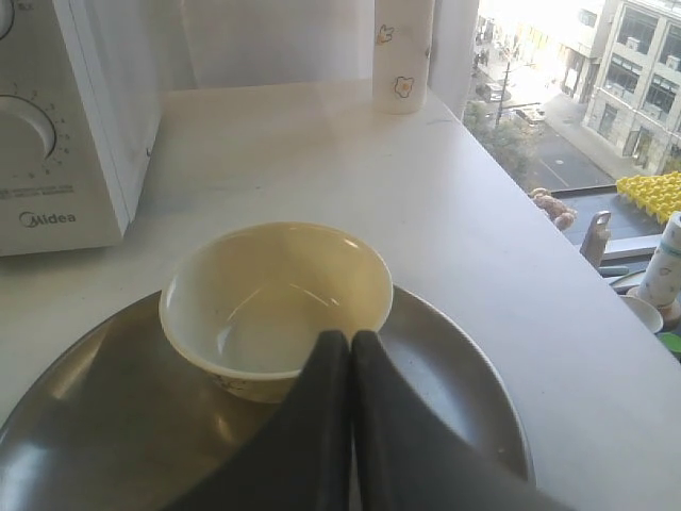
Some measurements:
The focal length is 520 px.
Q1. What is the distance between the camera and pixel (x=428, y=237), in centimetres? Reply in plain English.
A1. The depth of pixel (x=428, y=237) is 44.2 centimetres.

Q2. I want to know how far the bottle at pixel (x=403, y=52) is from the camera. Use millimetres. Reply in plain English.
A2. The range from the camera to the bottle at pixel (x=403, y=52) is 623 millimetres.

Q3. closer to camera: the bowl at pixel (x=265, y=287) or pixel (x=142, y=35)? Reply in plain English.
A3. Checking the bowl at pixel (x=265, y=287) against pixel (x=142, y=35), the one with less depth is the bowl at pixel (x=265, y=287).

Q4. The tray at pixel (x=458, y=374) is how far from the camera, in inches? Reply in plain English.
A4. From the lens, the tray at pixel (x=458, y=374) is about 12.1 inches away.

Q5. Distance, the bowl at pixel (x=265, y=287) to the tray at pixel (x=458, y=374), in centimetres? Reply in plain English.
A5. Measured point to point, the bowl at pixel (x=265, y=287) and the tray at pixel (x=458, y=374) are 13.4 centimetres apart.

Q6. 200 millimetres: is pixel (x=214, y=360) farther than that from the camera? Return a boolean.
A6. True

